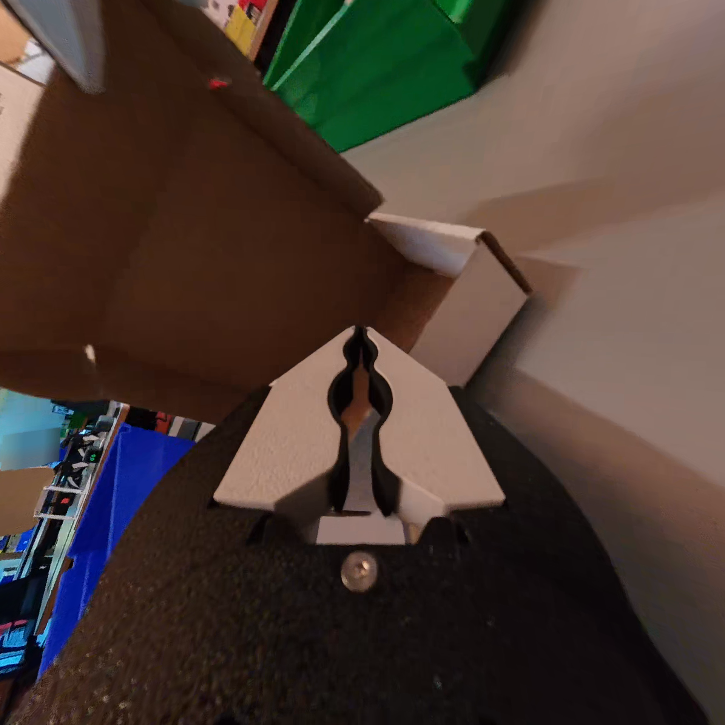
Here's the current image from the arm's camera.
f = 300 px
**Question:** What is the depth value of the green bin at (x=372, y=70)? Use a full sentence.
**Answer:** Seen from the camera, the green bin at (x=372, y=70) lies at a depth of 9.9 inches.

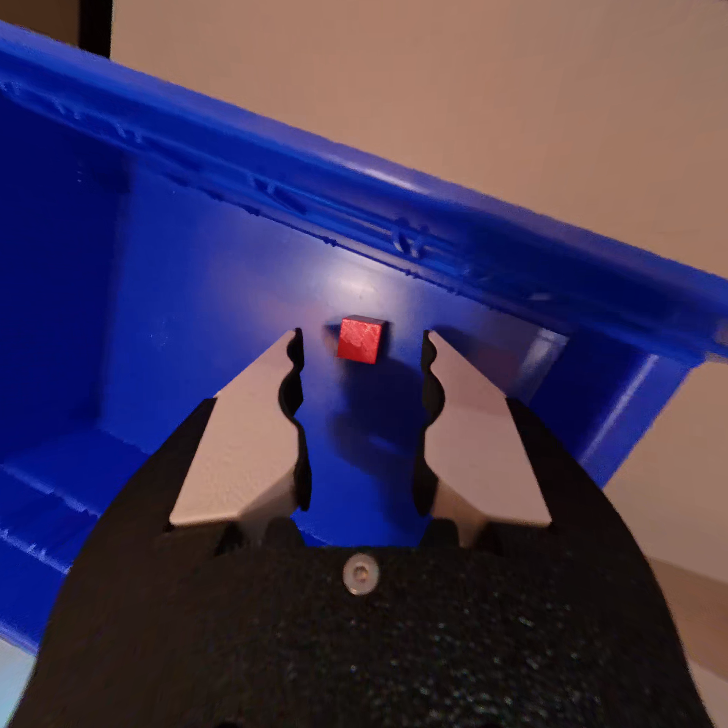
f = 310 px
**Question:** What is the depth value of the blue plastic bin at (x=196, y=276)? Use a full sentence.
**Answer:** Seen from the camera, the blue plastic bin at (x=196, y=276) lies at a depth of 7.2 inches.

